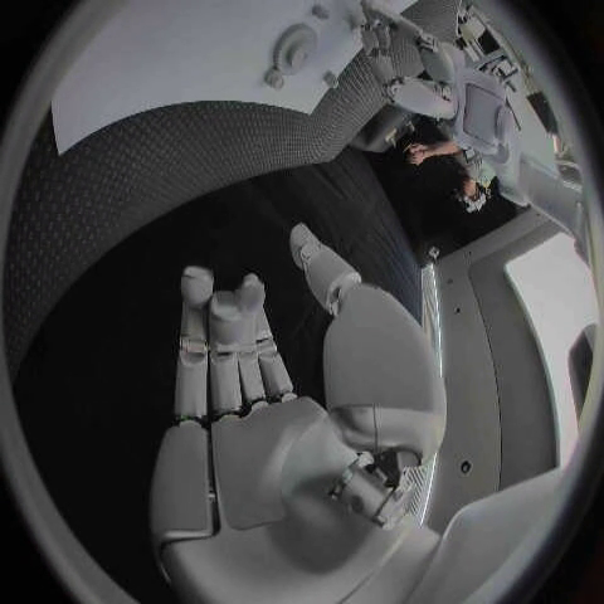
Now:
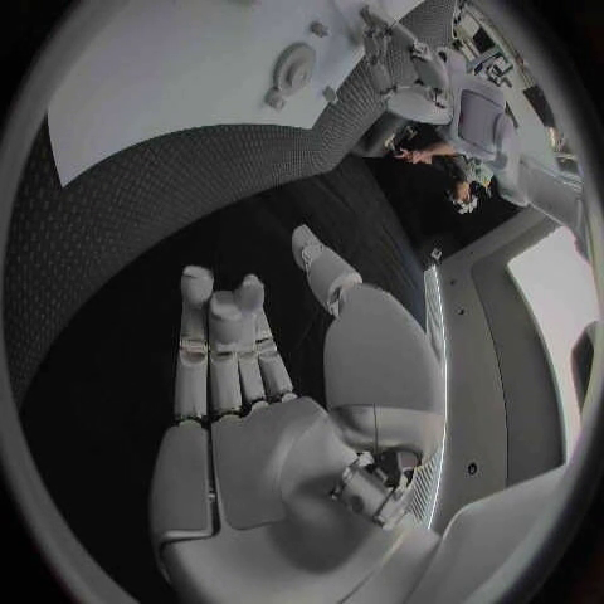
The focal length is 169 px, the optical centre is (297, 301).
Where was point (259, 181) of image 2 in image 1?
[257, 165]
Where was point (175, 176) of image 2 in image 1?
[171, 152]
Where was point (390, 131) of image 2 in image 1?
[391, 126]
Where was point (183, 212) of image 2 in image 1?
[178, 190]
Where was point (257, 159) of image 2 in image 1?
[255, 141]
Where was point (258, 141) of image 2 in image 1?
[257, 122]
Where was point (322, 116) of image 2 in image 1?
[322, 102]
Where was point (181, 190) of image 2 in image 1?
[177, 167]
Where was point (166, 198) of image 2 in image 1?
[162, 174]
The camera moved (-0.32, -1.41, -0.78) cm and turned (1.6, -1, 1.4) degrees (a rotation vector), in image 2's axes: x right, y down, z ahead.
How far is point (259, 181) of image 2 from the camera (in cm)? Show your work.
Same point in image 1: (257, 165)
Lens distortion: too large to triangulate
Depth by eye: about 33.2 cm
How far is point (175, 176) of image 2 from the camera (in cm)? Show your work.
Same point in image 1: (171, 152)
Lens distortion: too large to triangulate
Depth by eye: about 15.1 cm
